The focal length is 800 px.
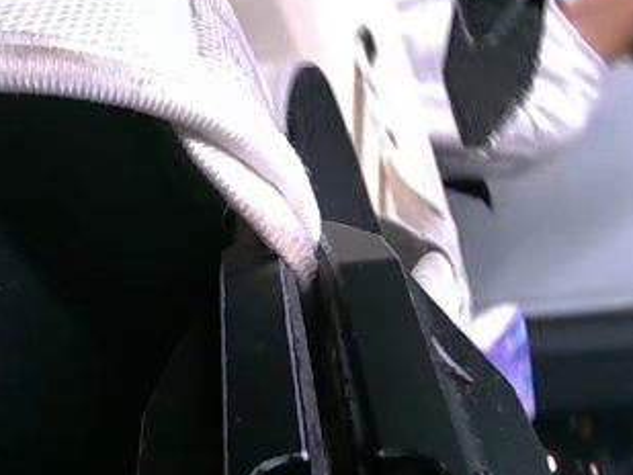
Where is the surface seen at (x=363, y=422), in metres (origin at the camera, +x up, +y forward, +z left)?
(-0.014, 0.064, -0.004)

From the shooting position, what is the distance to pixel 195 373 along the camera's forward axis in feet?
0.23

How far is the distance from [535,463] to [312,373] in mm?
19

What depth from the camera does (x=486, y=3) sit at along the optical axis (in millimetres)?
166

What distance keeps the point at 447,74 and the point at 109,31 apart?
0.508 ft

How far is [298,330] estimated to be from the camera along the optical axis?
0.07 m

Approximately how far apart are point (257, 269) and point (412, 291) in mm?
15

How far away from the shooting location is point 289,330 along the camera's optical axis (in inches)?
2.74

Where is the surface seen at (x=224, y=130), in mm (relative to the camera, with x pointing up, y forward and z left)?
(10, 73, 9)

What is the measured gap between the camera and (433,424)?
0.06 metres

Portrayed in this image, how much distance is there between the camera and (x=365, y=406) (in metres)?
0.06

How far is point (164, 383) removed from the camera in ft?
0.23

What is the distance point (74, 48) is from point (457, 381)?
4.3cm

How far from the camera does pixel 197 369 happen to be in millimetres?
70

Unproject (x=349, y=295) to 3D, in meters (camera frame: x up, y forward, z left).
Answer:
(-0.005, 0.072, -0.003)

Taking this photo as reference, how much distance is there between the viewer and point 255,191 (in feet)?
0.25
